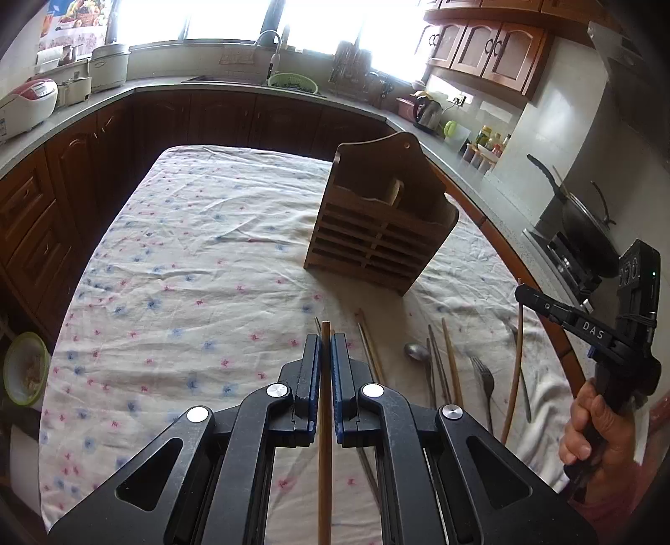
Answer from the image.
* **the point at [414, 128] to the point at [181, 99] dist (millimetres):** 1290
* **the point at [124, 395] camera range (millimetres):** 155
* **camera range to the point at [465, 400] (millimetres):** 244
* **closer: the point at [181, 99] or the point at [395, 380]:** point at [395, 380]
* **the point at [240, 60] distance from lens (millimetres):** 1218
* **distance camera to the point at [510, 213] (millimetres):** 687
* **the point at [414, 128] distance to camera (millimetres):** 1250
